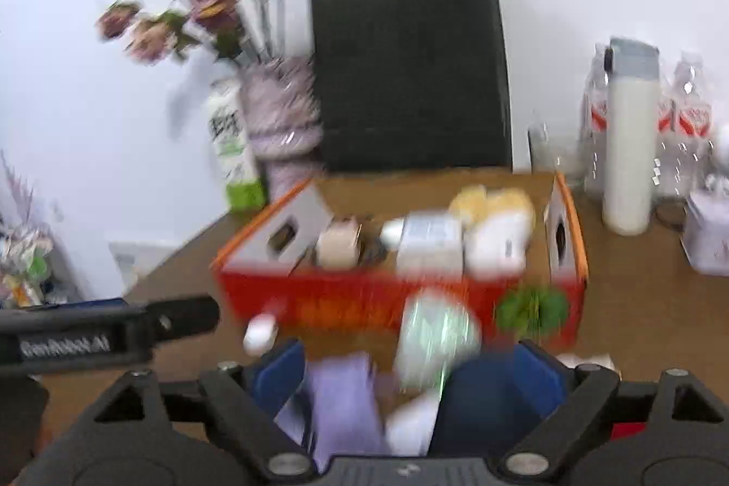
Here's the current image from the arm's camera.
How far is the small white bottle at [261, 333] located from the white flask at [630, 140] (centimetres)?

Straight line: 43.3 centimetres.

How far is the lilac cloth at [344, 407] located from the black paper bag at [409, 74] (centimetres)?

Straight line: 38.8 centimetres.

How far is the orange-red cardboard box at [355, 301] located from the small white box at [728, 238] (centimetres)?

Straight line: 38.2 centimetres.

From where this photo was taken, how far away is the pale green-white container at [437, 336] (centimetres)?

It's 26.3 centimetres away.

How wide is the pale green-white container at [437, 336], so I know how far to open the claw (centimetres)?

It's about 5.6 centimetres across.

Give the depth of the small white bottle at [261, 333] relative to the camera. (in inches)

Approximately 13.6 inches.

